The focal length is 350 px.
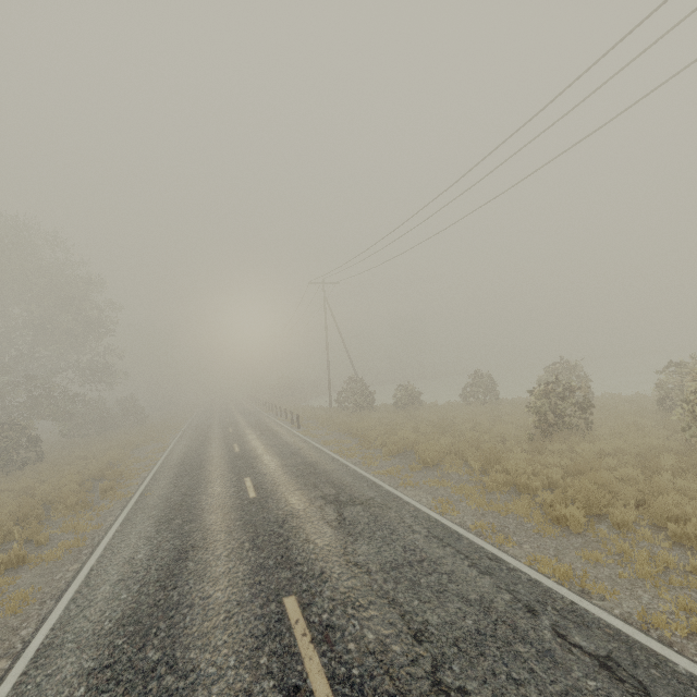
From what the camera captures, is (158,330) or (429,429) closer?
(429,429)

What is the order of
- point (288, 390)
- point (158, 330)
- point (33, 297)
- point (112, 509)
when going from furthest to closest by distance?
point (158, 330), point (288, 390), point (33, 297), point (112, 509)

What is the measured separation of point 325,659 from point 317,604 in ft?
3.33

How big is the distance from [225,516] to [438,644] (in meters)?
6.44

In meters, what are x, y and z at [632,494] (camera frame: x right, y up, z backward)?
(6.46, -3.34, -7.94)

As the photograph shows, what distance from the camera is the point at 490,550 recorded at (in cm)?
630

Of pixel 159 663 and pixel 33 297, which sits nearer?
pixel 159 663

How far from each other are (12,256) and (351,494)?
31.5 metres

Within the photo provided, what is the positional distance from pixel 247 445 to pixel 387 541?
12.9 m

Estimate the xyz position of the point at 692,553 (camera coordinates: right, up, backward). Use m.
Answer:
(5.73, -3.42, -5.81)

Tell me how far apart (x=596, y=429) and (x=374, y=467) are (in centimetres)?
947

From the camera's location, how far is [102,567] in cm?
730

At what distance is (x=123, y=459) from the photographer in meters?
19.5

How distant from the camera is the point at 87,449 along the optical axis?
24.6 m

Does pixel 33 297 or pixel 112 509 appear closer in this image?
pixel 112 509

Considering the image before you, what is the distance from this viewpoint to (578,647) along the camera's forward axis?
4.04 meters

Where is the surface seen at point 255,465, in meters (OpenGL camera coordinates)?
(-3.72, -4.68, -13.94)

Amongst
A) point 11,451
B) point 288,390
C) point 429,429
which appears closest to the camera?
point 429,429

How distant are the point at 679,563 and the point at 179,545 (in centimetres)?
939

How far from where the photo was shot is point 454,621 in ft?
15.1

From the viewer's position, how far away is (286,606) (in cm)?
524

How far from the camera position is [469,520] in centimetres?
786

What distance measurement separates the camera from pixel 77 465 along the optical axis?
19.2 m
